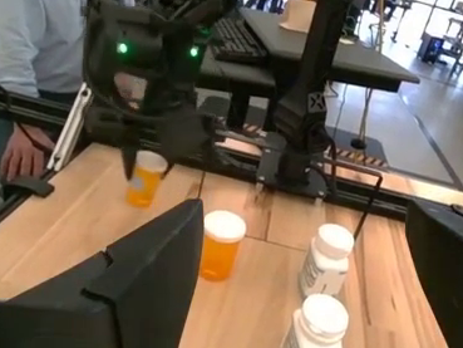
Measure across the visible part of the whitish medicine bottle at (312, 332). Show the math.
True size ~ 4.6 cm
Opposite edges: (290, 328), (342, 338)
Apparent size = sqrt((342 - 290)**2 + (338 - 328)**2) = 53 px
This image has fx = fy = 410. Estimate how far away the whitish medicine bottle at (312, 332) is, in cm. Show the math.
Depth = focal length * true size / apparent size = 410 * 4.6 / 53 = 35.6 cm
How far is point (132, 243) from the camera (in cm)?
7.6
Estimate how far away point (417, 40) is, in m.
5.149
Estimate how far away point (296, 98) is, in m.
0.667
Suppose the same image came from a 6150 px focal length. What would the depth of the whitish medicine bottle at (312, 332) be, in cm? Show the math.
Depth = focal length * true size / apparent size = 6150 * 4.6 / 53 = 533.8 cm
